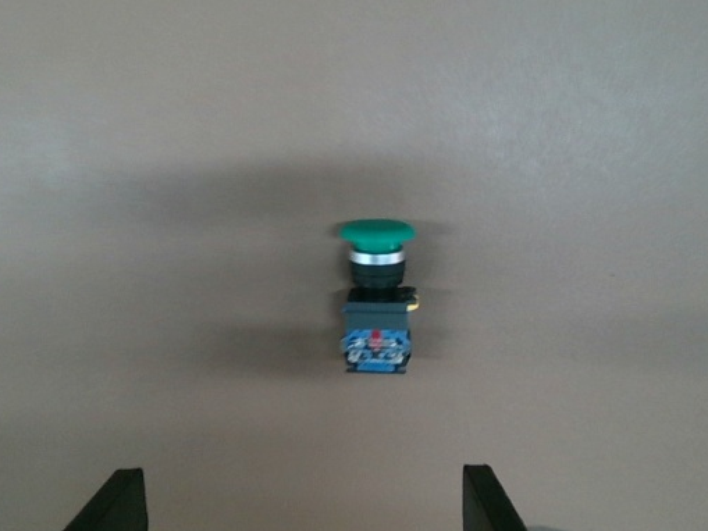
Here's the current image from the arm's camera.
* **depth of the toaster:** Can't see any toaster
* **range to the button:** 0.268 m
